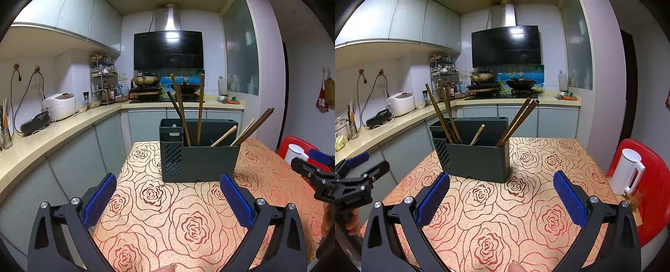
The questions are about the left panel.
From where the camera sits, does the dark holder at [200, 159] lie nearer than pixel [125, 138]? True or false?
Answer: true
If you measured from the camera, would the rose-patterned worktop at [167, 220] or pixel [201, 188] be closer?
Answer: the rose-patterned worktop at [167, 220]
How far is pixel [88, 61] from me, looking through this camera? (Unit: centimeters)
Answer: around 102.0 centimeters
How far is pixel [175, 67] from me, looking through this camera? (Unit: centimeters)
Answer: around 138.0 centimeters
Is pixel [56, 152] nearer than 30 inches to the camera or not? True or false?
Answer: true
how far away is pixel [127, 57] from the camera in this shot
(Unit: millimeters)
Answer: around 1443 millimeters
